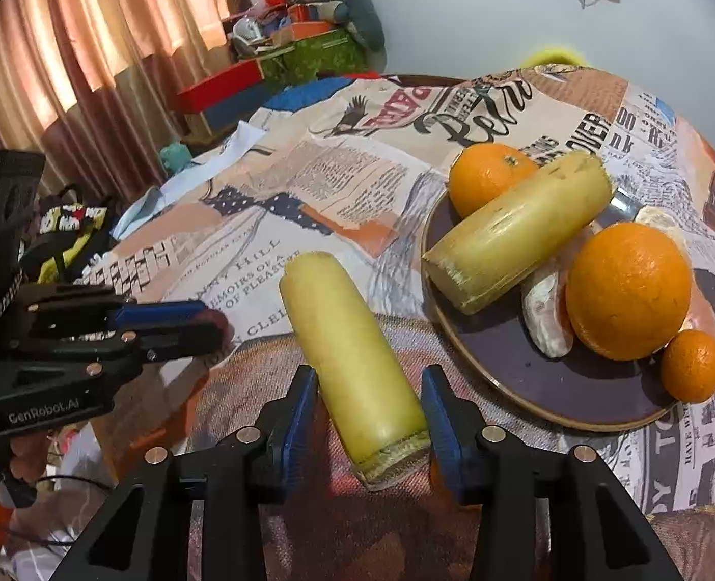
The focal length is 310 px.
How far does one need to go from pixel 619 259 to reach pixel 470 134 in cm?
25.3

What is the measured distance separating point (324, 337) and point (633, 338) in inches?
5.09

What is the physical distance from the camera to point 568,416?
0.102 meters

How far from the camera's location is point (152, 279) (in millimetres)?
224

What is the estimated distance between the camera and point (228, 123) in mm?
863

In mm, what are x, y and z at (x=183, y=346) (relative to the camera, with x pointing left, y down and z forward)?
(78, 24, 125)

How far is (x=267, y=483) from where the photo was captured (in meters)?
0.063

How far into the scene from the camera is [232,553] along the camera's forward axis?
0.127 feet

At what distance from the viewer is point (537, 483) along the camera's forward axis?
0.189 feet

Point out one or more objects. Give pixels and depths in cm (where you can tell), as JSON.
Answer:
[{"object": "plate", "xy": [527, 375], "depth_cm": 12.4}, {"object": "small mandarin", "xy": [692, 365]}]

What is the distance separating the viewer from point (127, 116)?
107.1 cm

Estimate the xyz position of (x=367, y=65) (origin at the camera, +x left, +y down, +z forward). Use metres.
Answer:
(-0.048, -1.213, 1.388)

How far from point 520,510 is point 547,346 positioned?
99 mm

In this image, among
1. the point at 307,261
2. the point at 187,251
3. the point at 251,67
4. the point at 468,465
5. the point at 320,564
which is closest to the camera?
the point at 468,465

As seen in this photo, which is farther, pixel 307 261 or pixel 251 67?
pixel 251 67

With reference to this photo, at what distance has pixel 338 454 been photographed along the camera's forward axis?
11.8cm

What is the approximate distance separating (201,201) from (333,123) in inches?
6.92

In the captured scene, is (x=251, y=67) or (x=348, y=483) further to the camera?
(x=251, y=67)
